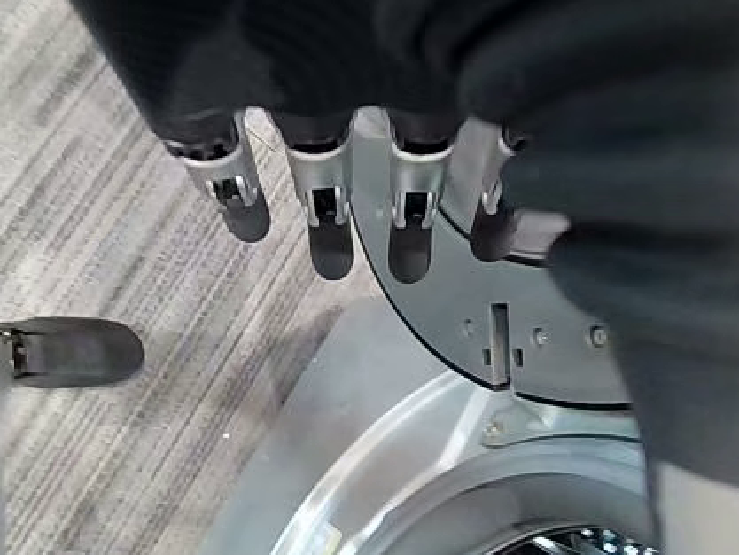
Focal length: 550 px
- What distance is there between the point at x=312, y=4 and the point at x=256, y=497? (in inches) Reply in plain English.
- A straight line from the point at x=312, y=4 to the point at x=256, y=497 would be 20.1 in long.
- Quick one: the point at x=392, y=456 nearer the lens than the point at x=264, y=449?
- yes
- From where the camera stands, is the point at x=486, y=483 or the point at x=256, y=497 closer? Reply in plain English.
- Between the point at x=486, y=483 and the point at x=256, y=497, the one closer to the camera is the point at x=486, y=483.
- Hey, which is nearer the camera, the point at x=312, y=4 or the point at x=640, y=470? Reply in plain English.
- From the camera's viewpoint, the closer of the point at x=312, y=4 and the point at x=640, y=470 is the point at x=312, y=4.
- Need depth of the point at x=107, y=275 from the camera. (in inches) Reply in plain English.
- The point at x=107, y=275 sits 21.8 in from the camera.
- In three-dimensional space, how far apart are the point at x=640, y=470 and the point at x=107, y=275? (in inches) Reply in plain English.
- The actual distance between the point at x=640, y=470 and the point at x=107, y=275 is close to 19.6 in.
